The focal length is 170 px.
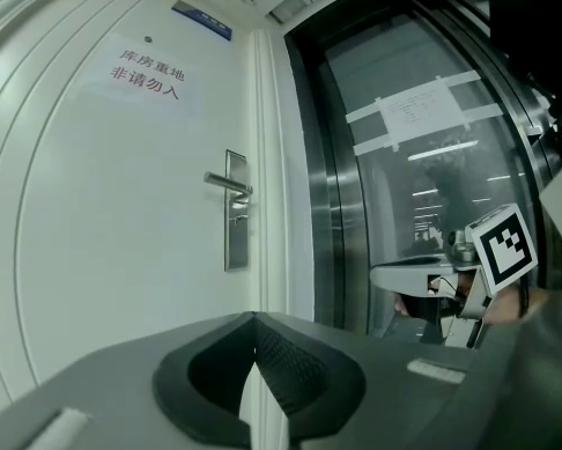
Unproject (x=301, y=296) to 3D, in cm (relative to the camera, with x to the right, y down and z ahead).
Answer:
(7.5, 25.3, 59.3)

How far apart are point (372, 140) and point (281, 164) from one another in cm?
47.8

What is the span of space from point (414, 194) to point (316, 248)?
17.35 inches

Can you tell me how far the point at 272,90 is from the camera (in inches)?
24.08

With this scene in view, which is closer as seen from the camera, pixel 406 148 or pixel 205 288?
pixel 205 288

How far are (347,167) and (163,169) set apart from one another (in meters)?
0.73

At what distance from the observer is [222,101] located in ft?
1.54

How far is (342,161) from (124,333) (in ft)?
3.14

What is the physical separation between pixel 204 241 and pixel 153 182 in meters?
0.17

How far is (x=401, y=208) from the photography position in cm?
63.1

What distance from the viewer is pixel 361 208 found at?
0.72 metres

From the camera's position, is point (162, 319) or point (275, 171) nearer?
point (162, 319)

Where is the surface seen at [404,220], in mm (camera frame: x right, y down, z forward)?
(480, -19, 622)

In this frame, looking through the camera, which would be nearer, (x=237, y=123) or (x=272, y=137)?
(x=237, y=123)

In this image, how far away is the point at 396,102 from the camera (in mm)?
639

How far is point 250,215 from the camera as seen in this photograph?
1.599ft

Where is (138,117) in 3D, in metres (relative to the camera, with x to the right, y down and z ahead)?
(-0.311, -0.248, 0.277)

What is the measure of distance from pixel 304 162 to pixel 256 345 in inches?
29.33

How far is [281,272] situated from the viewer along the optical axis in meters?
0.50

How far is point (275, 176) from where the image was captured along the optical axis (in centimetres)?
54.2

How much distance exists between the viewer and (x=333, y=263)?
656 millimetres

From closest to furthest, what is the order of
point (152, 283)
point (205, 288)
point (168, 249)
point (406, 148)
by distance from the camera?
1. point (152, 283)
2. point (168, 249)
3. point (205, 288)
4. point (406, 148)

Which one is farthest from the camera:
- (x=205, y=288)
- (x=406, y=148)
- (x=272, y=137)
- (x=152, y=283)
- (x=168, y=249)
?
(x=406, y=148)
